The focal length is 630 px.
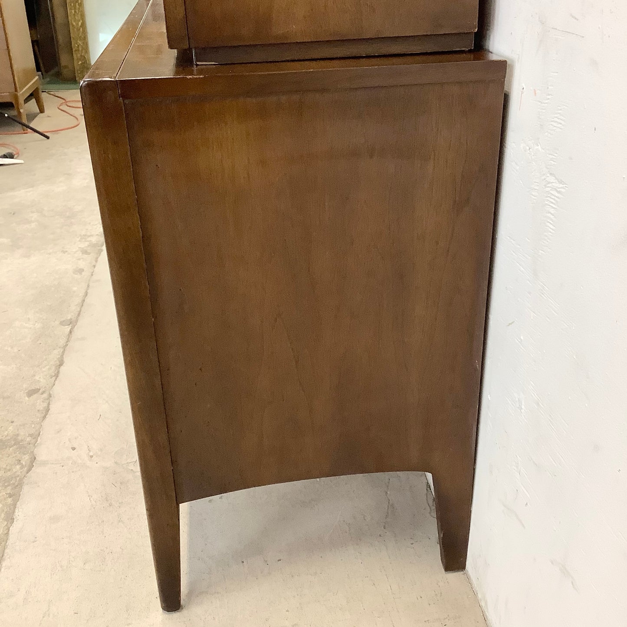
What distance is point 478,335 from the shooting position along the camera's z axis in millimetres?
841

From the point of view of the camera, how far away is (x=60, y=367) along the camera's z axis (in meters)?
1.55

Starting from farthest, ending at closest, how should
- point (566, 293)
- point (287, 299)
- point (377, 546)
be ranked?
point (377, 546), point (287, 299), point (566, 293)

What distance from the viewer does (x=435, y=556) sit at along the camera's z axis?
1052 mm

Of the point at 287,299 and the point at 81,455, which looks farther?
the point at 81,455

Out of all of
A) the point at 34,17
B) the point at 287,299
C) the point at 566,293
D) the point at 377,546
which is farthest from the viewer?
the point at 34,17

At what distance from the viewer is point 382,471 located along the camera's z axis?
94 centimetres

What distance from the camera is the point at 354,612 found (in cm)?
96

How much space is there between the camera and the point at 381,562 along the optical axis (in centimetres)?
104

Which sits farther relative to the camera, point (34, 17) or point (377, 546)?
point (34, 17)

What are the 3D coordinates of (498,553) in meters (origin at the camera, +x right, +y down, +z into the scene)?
(0.26, 0.33, 0.88)

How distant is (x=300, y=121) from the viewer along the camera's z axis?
2.28 feet

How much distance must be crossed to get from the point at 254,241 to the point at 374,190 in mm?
153

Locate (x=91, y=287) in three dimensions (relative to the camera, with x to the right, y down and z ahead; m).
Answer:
(-0.67, -0.08, 1.91)

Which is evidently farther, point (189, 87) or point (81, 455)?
point (81, 455)

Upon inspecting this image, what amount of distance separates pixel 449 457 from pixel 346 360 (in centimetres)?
23

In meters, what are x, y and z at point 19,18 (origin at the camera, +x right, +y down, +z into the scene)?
(-1.51, -1.52, 3.24)

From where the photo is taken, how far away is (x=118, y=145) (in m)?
0.67

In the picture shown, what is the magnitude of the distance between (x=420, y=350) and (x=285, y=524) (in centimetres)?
48

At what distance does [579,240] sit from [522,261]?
0.13 meters

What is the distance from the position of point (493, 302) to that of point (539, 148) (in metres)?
0.23

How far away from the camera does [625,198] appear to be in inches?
20.3

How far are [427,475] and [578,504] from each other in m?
0.61
